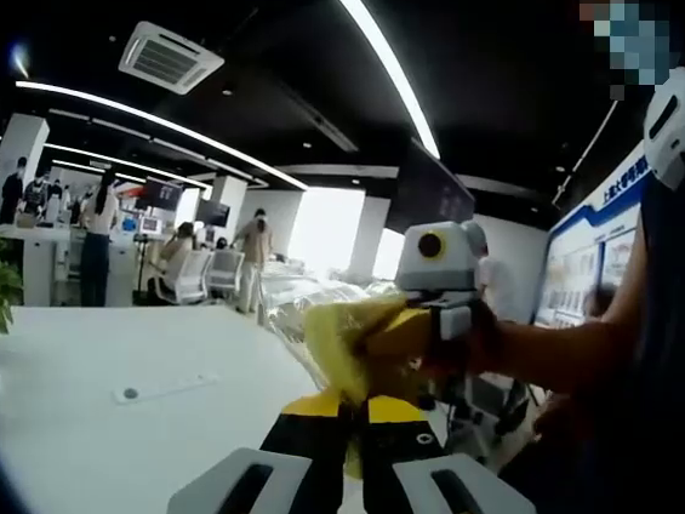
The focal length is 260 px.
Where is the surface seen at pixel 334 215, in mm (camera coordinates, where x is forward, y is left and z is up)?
(3941, 133, 645)

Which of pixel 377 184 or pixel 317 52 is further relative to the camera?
pixel 377 184

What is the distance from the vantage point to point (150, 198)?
7.737 feet

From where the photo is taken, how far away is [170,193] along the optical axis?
2529 millimetres

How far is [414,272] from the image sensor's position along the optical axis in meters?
0.28

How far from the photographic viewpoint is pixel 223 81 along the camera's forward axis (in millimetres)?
2059

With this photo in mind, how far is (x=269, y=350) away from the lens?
74.6cm

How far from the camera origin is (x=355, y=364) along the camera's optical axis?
109 mm

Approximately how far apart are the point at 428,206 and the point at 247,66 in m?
2.26

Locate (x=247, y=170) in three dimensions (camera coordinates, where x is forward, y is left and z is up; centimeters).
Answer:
(436.6, 176.7, 161.6)

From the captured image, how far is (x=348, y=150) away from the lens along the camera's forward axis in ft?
10.35

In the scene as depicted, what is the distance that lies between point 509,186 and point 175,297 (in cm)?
336.8

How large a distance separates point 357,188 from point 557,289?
3.03 m

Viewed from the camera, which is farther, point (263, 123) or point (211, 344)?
point (263, 123)

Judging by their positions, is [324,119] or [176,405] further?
[324,119]

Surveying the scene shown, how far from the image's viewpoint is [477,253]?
261 millimetres

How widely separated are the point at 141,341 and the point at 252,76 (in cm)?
251.9

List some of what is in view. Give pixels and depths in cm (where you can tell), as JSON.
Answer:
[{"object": "yellow silicone block", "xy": [340, 342], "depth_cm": 11.1}, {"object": "white table", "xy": [75, 440]}]
